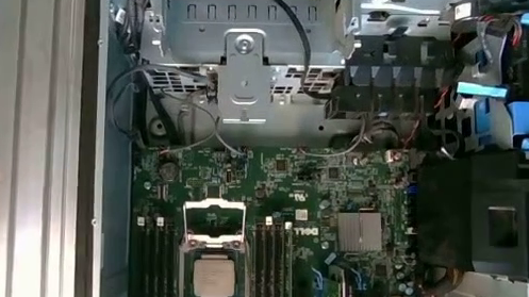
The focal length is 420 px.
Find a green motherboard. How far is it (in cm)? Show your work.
Position in the image: (314, 260)
Endpoints: (130, 276), (412, 284)
Size in pixels = √((412 - 130)² + (284 - 276)²) = 282 px
Actual size ≈ 30.5 cm
Distance = focal length × actual size / size in pixels = 420 × 30.5 / 282 = 45.4 cm
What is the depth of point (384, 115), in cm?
40.9
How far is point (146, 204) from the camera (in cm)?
46.6
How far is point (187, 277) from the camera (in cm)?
45.7
